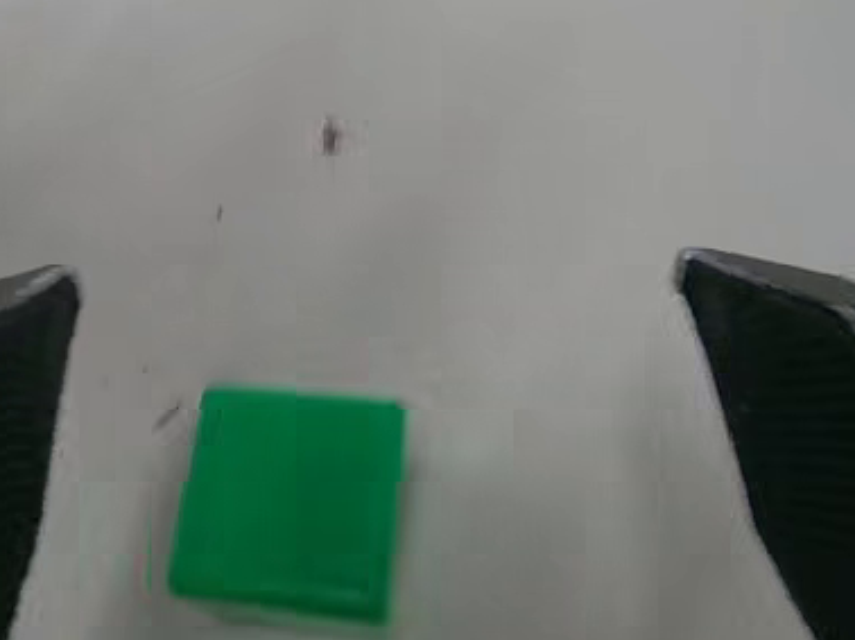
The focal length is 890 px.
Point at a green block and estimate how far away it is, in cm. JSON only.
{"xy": [290, 503], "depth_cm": 11.6}
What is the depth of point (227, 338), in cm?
15.2
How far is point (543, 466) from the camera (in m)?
0.129
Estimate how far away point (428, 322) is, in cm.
14.9
